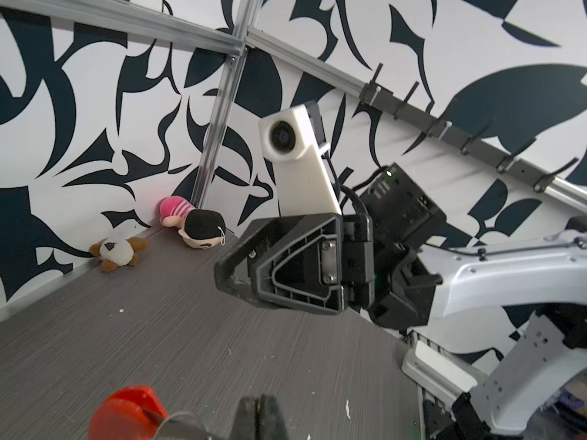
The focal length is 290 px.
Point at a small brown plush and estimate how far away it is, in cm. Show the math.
Position in the image: (113, 251)
Endpoints: (98, 258), (146, 245)
Size in pixels = sqrt((146 - 98)^2 + (258 - 245)^2) = 50 px
Physical size: about 9.9 cm
Distance = focal length * physical size / size in pixels = 290 * 9.9 / 50 = 57.4 cm
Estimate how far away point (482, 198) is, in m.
0.645
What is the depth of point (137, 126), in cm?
56.8
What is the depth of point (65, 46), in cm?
38.2
